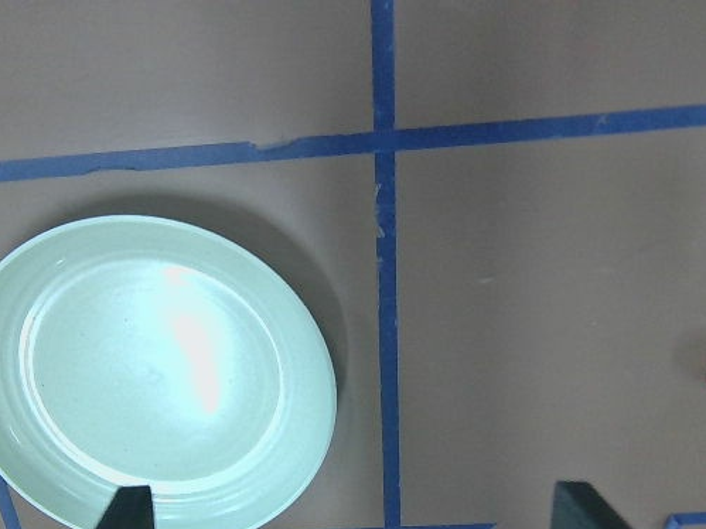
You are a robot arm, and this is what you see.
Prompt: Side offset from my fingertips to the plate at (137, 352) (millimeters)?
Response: left 104

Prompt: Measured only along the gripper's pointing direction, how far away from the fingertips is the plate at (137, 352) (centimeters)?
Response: 19.3

